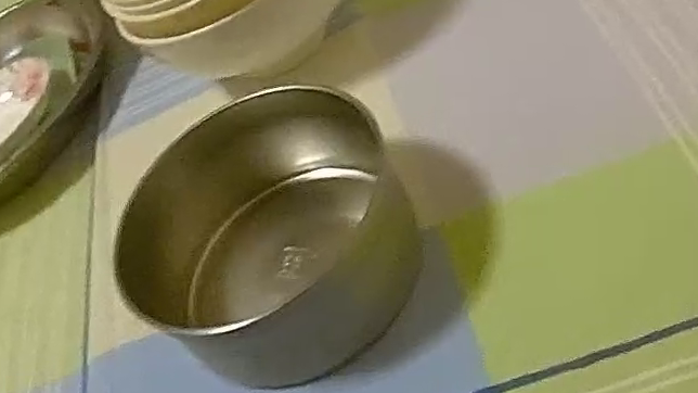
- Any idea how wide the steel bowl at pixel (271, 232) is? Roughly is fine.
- 11 cm.
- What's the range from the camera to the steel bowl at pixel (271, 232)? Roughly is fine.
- 34 cm.
